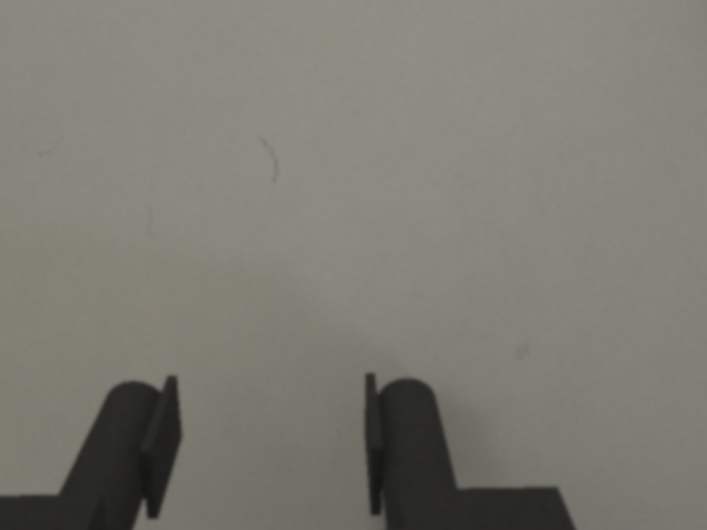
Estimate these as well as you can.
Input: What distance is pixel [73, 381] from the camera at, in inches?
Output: roughly 6.4 inches
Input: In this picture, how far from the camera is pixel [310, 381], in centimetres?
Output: roughly 14.0 centimetres
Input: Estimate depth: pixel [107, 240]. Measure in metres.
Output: roughly 0.165 metres
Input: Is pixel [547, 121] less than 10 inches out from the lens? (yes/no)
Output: yes
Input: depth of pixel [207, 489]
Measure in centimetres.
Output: roughly 14.5 centimetres
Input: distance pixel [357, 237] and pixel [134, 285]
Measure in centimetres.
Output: roughly 5.4 centimetres
